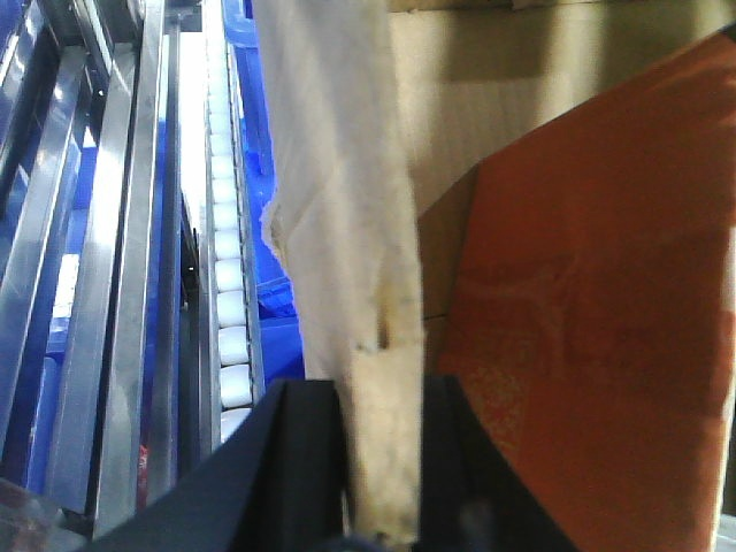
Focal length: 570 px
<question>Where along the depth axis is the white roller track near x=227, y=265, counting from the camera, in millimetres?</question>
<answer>~486 millimetres</answer>
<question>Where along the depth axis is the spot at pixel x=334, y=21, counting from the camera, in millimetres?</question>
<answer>~86 millimetres</answer>
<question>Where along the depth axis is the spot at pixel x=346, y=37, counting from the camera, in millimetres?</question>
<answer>~82 millimetres</answer>
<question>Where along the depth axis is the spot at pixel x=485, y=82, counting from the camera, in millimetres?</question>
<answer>~301 millimetres</answer>
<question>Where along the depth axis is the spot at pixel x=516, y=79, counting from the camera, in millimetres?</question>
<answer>~303 millimetres</answer>
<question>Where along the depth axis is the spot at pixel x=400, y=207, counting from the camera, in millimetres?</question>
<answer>~79 millimetres</answer>
